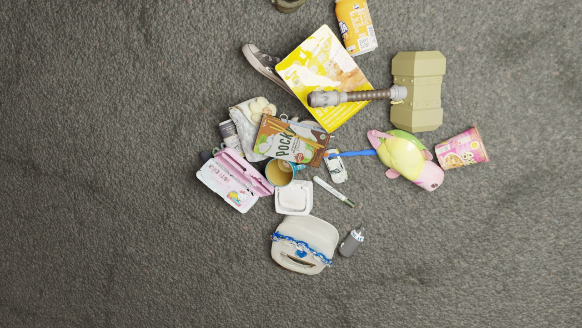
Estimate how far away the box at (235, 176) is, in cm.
122.2
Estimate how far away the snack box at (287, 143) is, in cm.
110.7
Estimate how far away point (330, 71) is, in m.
1.003
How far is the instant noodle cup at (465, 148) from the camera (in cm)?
106.6
